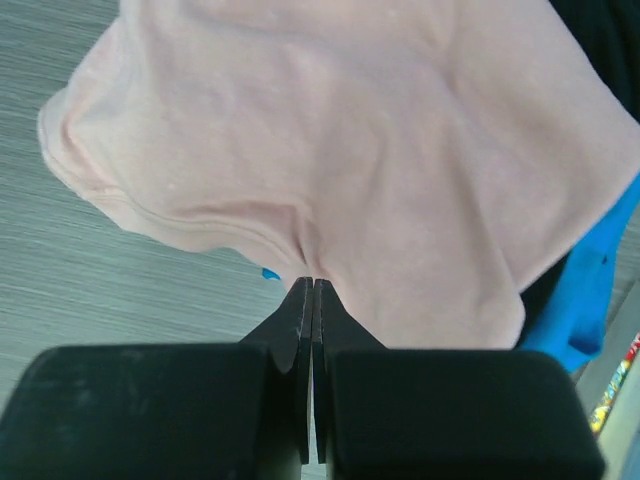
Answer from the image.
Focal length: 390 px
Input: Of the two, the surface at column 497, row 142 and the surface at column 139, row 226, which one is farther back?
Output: the surface at column 139, row 226
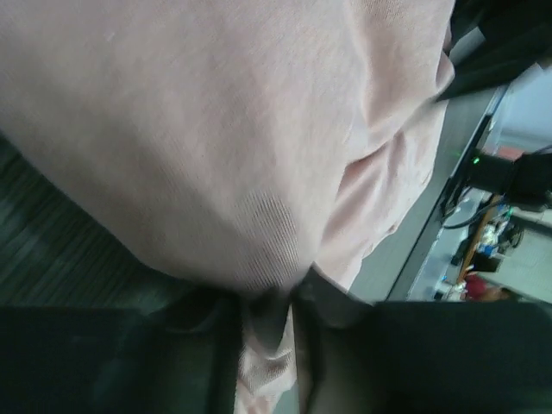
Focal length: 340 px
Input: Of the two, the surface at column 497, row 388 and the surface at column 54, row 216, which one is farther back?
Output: the surface at column 54, row 216
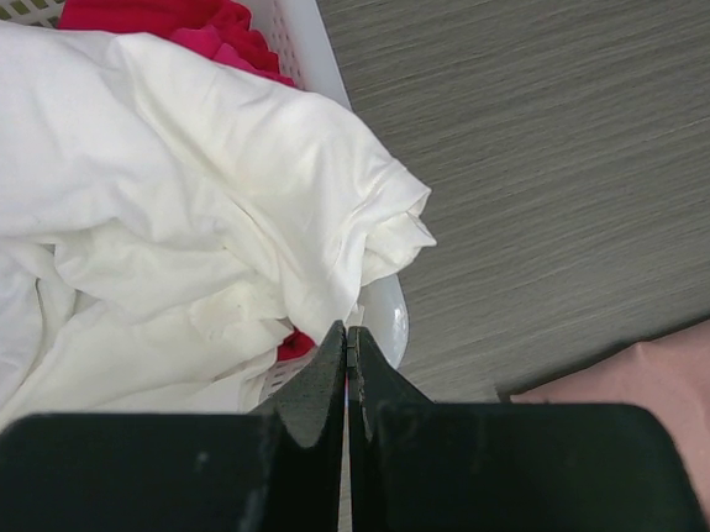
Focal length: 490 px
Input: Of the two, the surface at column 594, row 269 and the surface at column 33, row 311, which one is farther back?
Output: the surface at column 594, row 269
